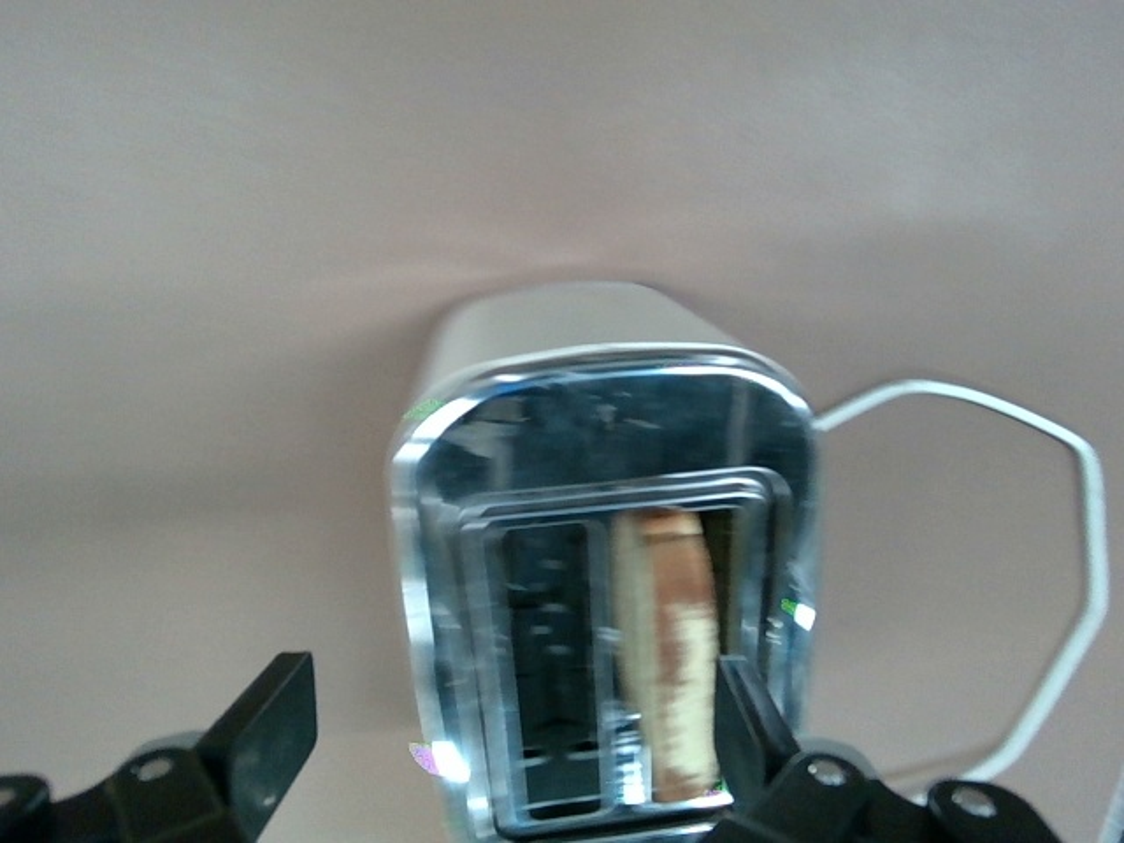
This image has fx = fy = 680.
Question: I want to know how far the bread at [664, 613] is from the camera. Answer in cm. Answer in a sentence.
Answer: The bread at [664, 613] sits about 23.8 cm away.

Question: What gripper opening do I need for the bread at [664, 613]? Answer in cm. Tell me briefly.
Answer: Around 3.6 cm across.

